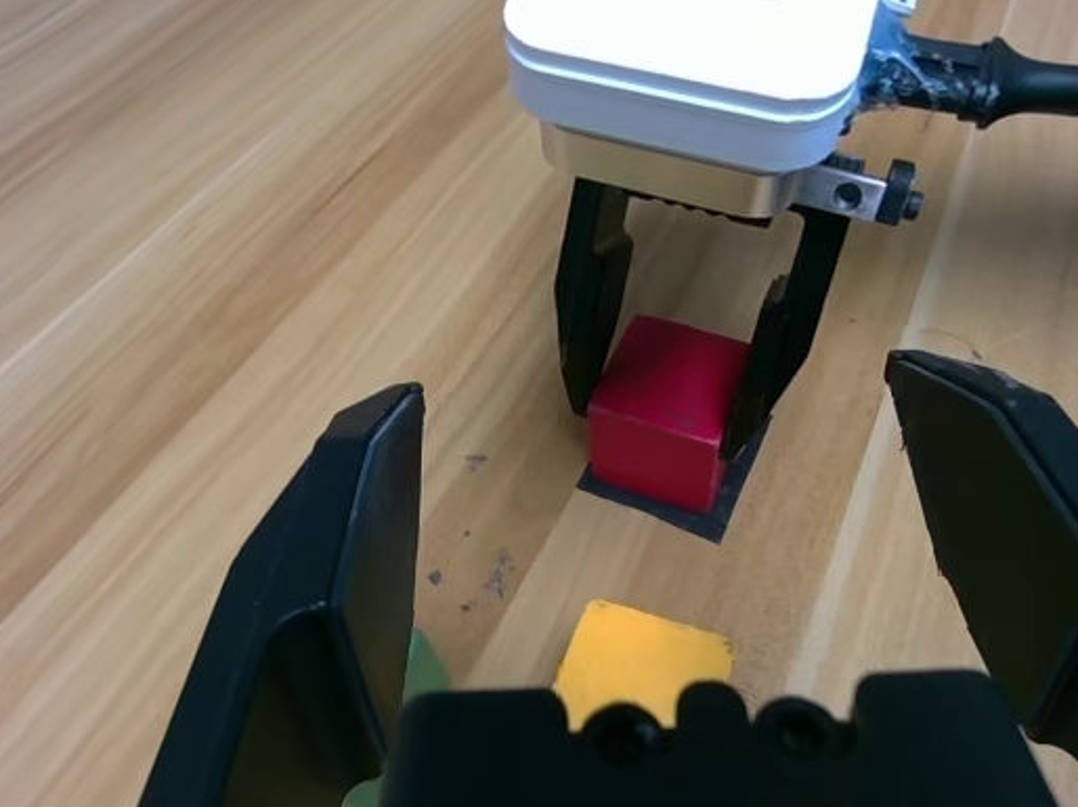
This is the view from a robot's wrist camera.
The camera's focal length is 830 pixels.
grip width for the red block	1.6 inches
